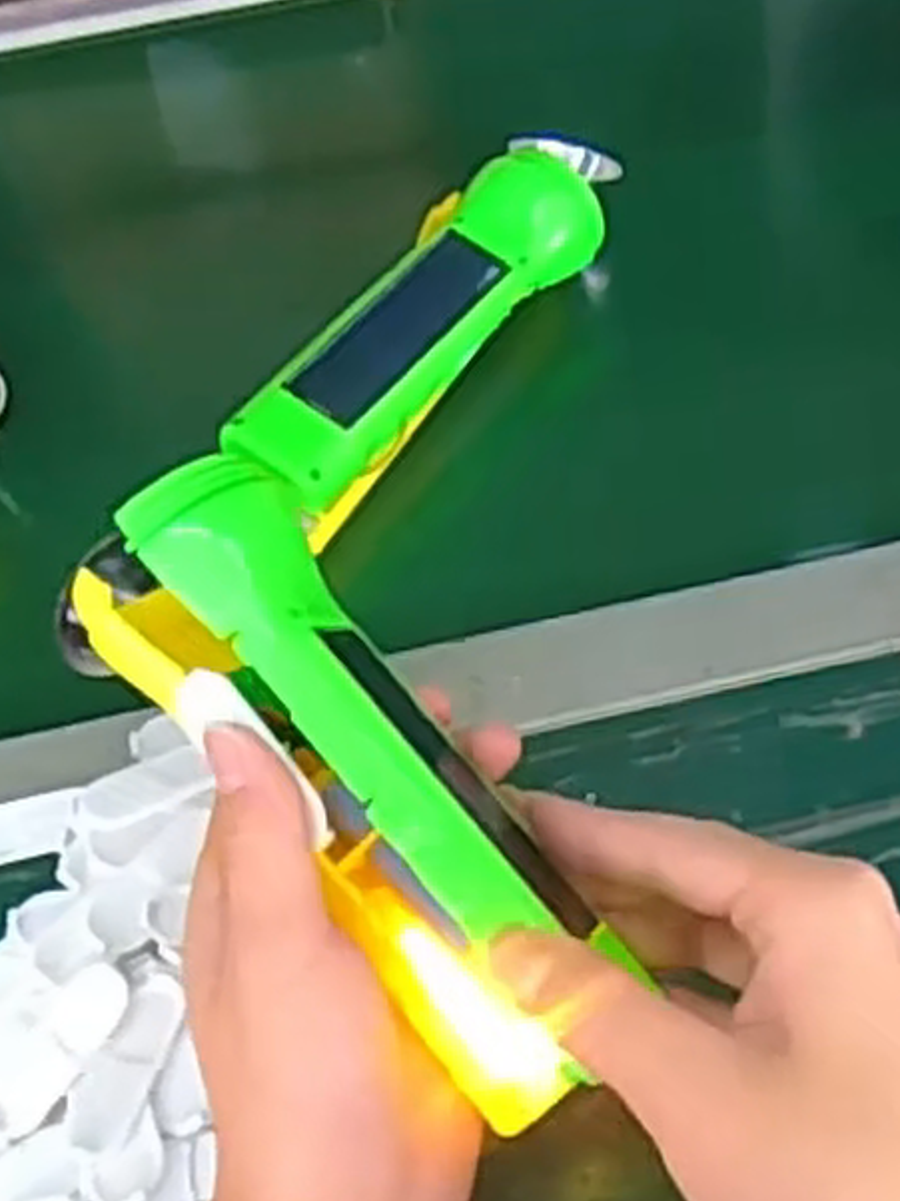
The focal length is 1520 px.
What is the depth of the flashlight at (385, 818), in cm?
34.3
